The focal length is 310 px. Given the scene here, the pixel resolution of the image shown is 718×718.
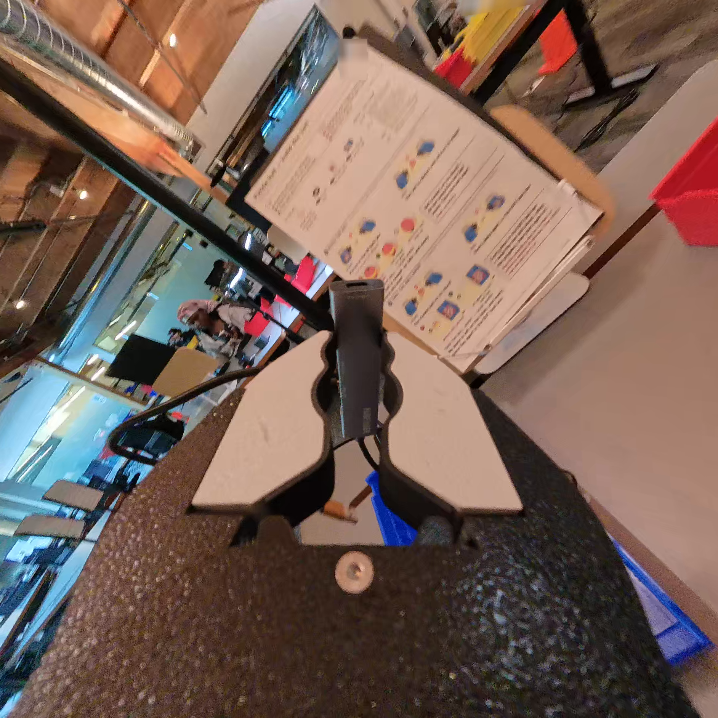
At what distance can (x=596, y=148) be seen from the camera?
173.1cm

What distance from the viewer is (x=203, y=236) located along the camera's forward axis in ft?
2.258

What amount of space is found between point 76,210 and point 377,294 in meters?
6.920

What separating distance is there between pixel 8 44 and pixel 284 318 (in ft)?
7.777

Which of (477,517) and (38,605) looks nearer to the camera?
(477,517)

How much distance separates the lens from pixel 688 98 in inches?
21.85

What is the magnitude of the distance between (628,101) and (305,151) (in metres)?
2.296

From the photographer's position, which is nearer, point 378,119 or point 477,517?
point 477,517

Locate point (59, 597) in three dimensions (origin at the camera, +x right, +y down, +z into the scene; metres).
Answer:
(-2.221, 1.760, 2.236)

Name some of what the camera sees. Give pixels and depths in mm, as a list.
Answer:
- grey hub [357, 364]: 142 mm

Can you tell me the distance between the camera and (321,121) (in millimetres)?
467

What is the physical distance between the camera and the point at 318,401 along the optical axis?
0.305 feet

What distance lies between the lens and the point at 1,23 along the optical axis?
1.641 metres

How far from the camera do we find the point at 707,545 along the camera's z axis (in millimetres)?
276

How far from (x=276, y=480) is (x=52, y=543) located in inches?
248.35

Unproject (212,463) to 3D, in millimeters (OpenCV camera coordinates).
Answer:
(-34, 24, 70)

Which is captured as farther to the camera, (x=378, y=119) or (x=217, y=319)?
(x=217, y=319)

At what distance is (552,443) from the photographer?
16.32 inches
